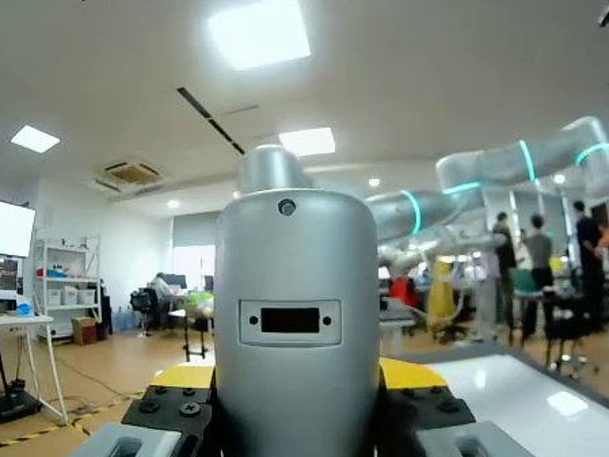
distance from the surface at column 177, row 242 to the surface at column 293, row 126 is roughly three hundred eighty-seven centimetres
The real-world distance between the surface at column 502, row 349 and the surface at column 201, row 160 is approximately three hundred eighty-six centimetres.
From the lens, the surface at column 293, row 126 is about three hundred six centimetres away.
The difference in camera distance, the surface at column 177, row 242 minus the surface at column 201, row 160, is one hundred ninety-two centimetres.
